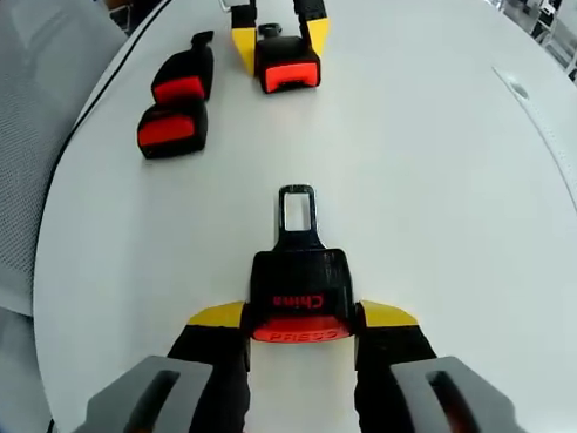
camera depth of point 222,87 ... 20.6 cm
camera-to-point 260,60 distance ... 17.6 cm
camera depth of point 314,62 ... 17.3 cm
point 317,220 depth estimate ... 15.3 cm
depth at point 95,279 ... 13.4 cm
point 400,356 distance from viewpoint ... 6.7 cm
point 222,87 → point 393,15 length ... 32.8 cm
